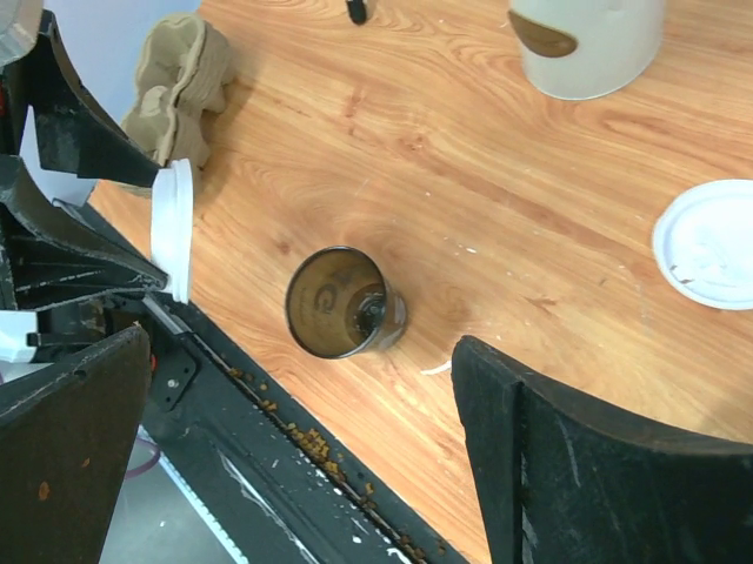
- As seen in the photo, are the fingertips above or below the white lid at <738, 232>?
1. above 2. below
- 2.
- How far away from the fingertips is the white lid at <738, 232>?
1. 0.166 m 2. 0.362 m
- 2.
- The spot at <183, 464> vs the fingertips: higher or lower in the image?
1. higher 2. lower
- 2.
